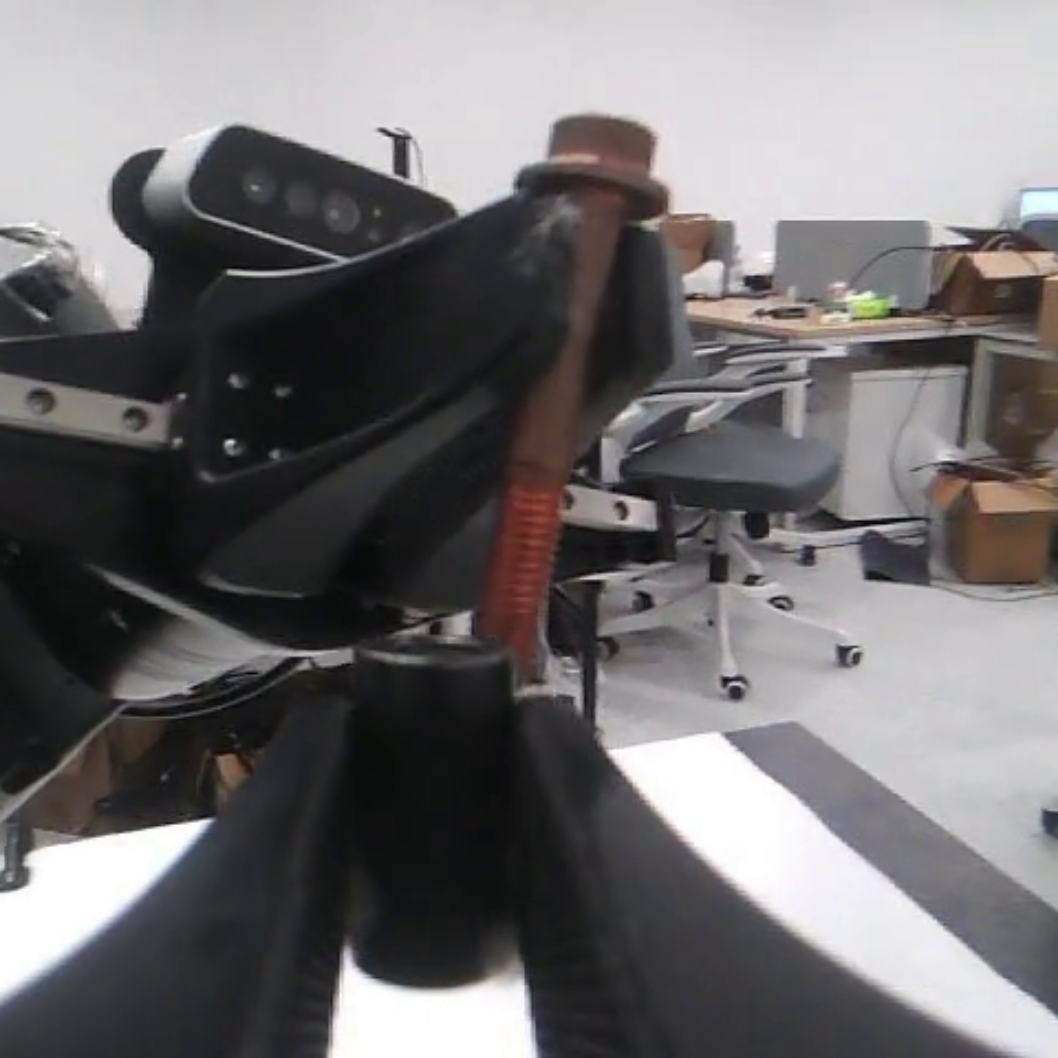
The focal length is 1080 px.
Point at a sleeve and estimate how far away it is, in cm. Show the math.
Pixel: (430, 805)
Edges: (430, 635), (430, 988)
Apparent span = 988 - 635 = 353 px
Actual span ~ 3.5 cm
Depth = focal length * actual span / apparent span = 1080 * 3.5 / 353 = 10.7 cm
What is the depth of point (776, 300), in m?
4.088
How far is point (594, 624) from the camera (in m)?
2.552
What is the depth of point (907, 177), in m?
4.947
